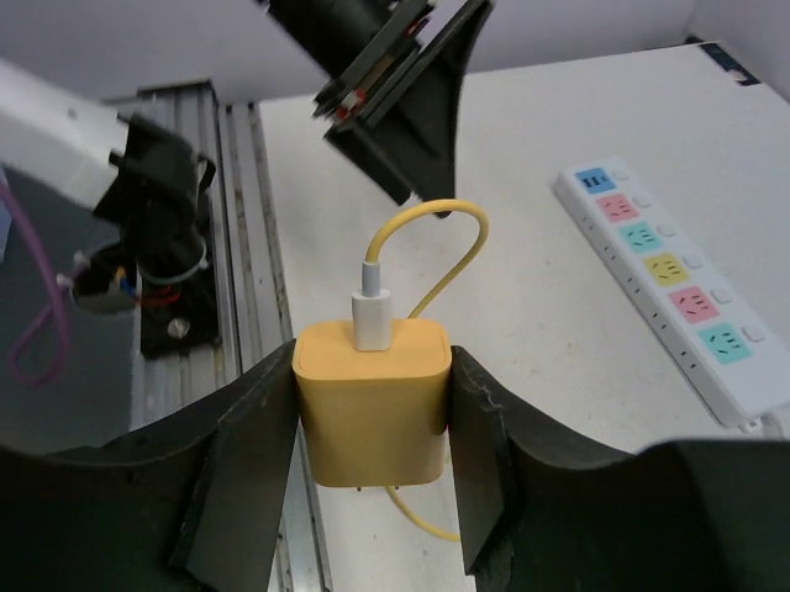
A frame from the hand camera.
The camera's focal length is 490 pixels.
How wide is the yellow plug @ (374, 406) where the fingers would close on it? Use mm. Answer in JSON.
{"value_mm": 38}
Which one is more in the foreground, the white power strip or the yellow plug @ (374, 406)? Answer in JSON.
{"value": "yellow plug"}
